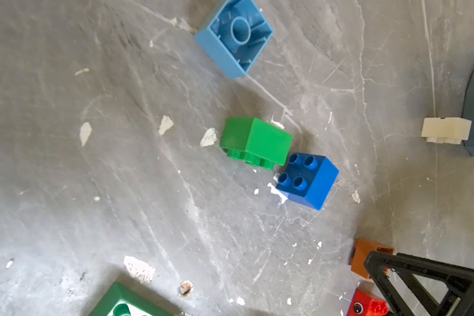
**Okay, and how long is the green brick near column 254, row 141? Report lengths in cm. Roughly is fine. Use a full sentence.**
The span of the green brick near column 254, row 141 along its longest direction is 4 centimeters.

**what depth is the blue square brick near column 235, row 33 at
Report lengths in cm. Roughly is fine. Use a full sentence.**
The distance from the camera to the blue square brick near column 235, row 33 is 16 centimeters.

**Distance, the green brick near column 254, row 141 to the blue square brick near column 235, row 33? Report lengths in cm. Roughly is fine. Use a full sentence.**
Measured point to point, the green brick near column 254, row 141 and the blue square brick near column 235, row 33 are 6 centimeters apart.

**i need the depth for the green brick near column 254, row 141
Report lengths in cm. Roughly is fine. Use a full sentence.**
The green brick near column 254, row 141 sits 16 centimeters from the camera.

